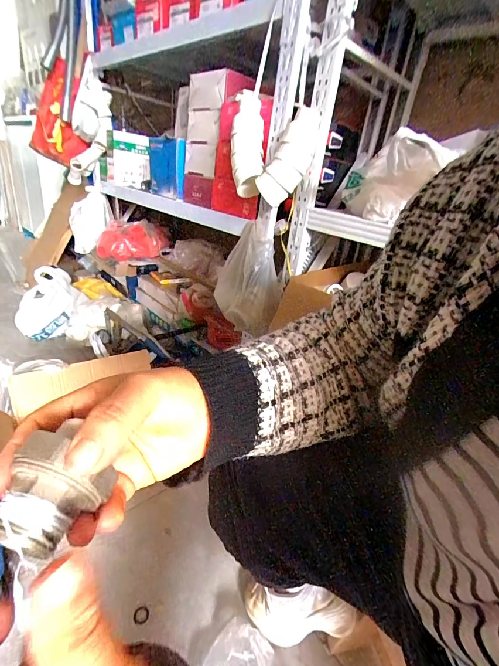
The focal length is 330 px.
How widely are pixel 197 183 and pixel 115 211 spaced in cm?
77.5

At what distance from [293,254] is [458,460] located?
0.756 m

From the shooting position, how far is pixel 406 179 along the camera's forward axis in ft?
2.060

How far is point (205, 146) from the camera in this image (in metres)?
1.025

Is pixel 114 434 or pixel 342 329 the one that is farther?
pixel 342 329

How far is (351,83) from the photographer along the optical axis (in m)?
0.932

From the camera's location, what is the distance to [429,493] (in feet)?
0.655

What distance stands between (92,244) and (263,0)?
1.176 meters

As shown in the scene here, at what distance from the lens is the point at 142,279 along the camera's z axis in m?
1.403

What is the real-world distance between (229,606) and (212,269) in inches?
45.04

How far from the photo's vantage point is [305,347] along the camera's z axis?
30.0 centimetres

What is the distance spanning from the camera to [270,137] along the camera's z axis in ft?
2.664

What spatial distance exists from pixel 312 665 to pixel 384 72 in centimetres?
144.9

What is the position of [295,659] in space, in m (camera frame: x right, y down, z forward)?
(0.077, 0.546, 0.547)

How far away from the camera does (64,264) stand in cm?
189.9

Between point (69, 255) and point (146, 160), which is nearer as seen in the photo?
point (146, 160)

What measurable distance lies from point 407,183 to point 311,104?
31.3 centimetres

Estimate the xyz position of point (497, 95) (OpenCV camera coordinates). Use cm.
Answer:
(69.3, -66.2, 91.3)

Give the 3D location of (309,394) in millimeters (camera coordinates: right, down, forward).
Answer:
(51, 52, 278)

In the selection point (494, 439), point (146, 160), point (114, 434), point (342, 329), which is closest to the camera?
point (114, 434)

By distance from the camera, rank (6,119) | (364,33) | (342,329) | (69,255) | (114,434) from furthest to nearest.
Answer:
(6,119)
(69,255)
(364,33)
(342,329)
(114,434)

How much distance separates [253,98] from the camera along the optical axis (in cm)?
81.5

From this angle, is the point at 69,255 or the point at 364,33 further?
the point at 69,255
